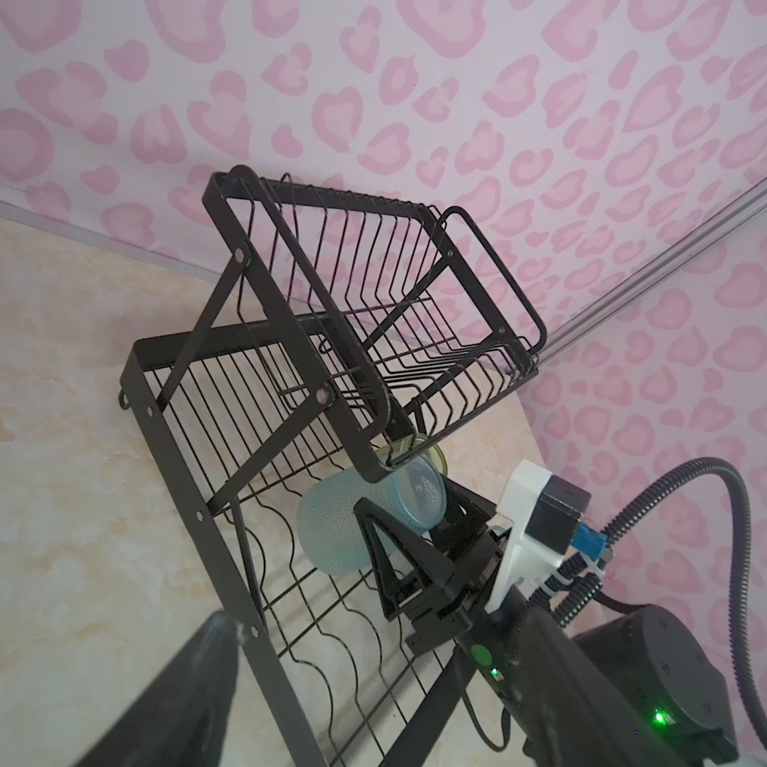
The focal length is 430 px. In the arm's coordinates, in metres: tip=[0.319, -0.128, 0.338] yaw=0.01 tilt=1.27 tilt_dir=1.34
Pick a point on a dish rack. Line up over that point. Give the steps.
Dish rack: pixel (264, 399)
Going straight down, the gripper lands at: (85, 739)
Offset right in the image ≈ 0.069 m
Offset up in the image ≈ 0.300 m
Image right, in the arm's axes = (cos(yaw), sin(yaw)) = (cos(0.01), sin(0.01)) = (1.000, 0.010)
Image up, in the arm's axes = (-sin(yaw), cos(yaw)) = (-0.010, 1.000)
Move = offset right × image right + offset up × image up = 0.069 × (1.000, 0.010) + 0.300 × (-0.010, 1.000) = (0.066, 0.301) m
New position = tip + move = (0.319, -0.128) + (0.066, 0.301) = (0.385, 0.173) m
Distance to move = √(0.066² + 0.301²) = 0.308 m
Lined up before the move (within 0.02 m)? 0.308 ≥ 0.02, so no
